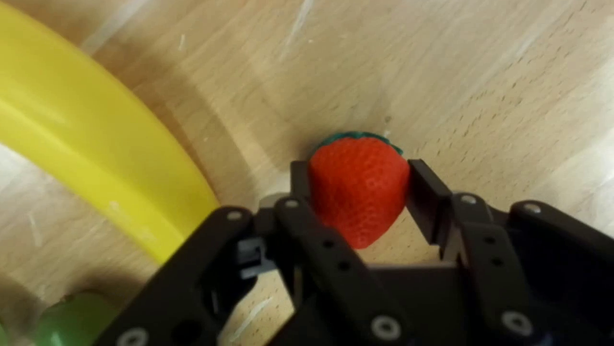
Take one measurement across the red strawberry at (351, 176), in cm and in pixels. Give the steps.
Physical size ≈ 4.6 cm
Opposite edges: (318, 147), (398, 217)
Size in pixels = √((398 - 318)² + (217 - 147)²) = 106 px
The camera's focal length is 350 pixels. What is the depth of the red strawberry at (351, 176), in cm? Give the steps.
Depth = focal length · physical size / size in pixels = 350 · 4.6 / 106 = 15.2 cm
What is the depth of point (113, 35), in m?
0.133
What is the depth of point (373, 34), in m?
0.155
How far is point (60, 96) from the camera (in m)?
0.110
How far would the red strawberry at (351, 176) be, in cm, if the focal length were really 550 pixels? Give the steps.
Depth = focal length · physical size / size in pixels = 550 · 4.6 / 106 = 23.9 cm
